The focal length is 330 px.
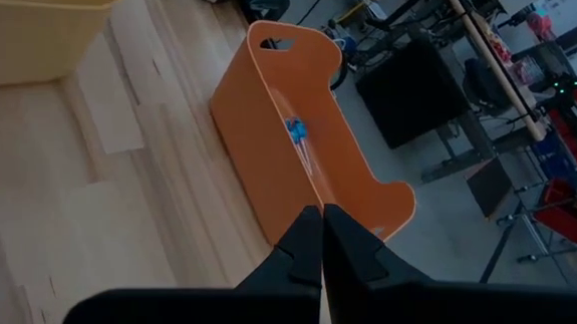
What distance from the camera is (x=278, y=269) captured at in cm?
6.3

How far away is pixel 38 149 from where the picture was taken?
10.93 inches

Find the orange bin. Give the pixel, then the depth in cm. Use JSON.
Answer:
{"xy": [289, 170], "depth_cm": 32.7}

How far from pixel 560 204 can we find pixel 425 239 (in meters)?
1.728

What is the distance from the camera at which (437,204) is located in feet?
8.705

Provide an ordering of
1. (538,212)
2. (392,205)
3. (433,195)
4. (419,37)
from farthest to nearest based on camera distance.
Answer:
(538,212)
(433,195)
(419,37)
(392,205)

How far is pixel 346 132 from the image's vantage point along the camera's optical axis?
0.480m

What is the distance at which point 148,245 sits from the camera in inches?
11.99

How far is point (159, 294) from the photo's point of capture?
35 mm

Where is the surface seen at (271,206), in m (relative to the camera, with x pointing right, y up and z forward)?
(-0.020, -0.050, 0.369)

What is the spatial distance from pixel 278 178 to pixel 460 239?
2.768 metres

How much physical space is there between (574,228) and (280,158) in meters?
3.785

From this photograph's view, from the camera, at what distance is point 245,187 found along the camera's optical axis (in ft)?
1.305

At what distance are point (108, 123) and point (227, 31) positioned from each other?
261 mm

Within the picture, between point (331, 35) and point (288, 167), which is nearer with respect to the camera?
point (288, 167)

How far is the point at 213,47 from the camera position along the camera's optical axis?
47.4 centimetres

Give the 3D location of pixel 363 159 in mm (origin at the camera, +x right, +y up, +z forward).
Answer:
(107, 3, 469)

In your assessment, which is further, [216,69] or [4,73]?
[216,69]
